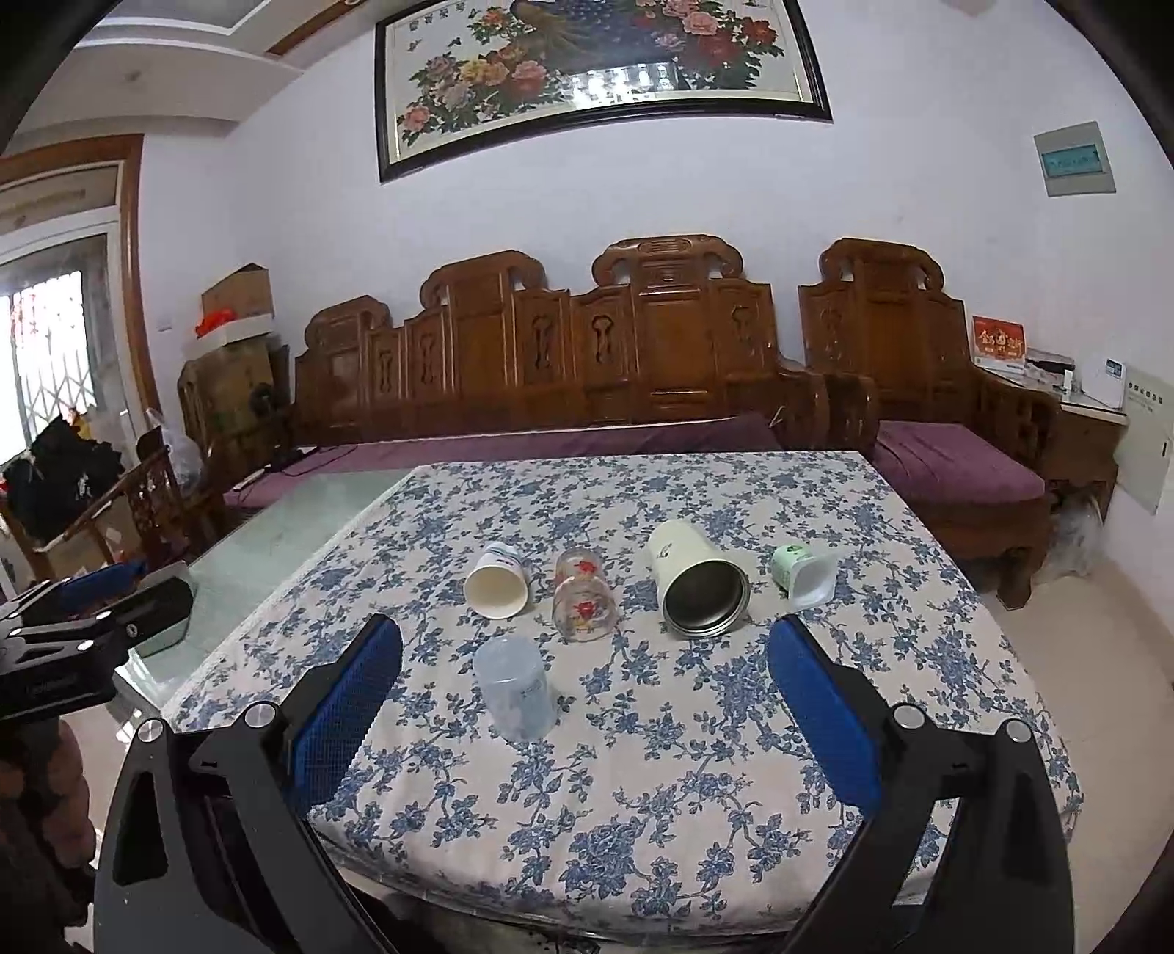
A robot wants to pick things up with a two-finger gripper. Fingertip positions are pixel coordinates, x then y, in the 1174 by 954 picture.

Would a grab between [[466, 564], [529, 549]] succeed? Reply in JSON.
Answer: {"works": false, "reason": "off_balance"}

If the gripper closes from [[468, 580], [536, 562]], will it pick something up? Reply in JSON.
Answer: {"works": true}

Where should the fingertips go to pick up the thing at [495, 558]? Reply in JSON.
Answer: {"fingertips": [[461, 590], [531, 578]]}

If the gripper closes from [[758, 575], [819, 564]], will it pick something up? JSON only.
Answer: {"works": true}

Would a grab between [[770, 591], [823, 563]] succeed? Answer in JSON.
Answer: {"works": true}

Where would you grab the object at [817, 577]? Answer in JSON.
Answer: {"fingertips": [[768, 570], [842, 574]]}

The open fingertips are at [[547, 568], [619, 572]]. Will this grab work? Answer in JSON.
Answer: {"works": true}

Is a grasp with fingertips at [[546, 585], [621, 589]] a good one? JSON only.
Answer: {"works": true}

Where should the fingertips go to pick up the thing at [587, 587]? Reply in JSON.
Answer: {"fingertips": [[548, 588], [617, 586]]}

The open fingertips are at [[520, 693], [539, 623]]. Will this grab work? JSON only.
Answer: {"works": false, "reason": "finger_hits_object"}

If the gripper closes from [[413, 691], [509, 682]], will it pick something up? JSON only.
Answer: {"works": false, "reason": "finger_hits_object"}

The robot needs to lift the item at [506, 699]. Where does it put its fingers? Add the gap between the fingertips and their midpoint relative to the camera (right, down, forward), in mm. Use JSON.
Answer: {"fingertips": [[471, 696], [558, 671]], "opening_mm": 75, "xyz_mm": [-58, 156, 347]}

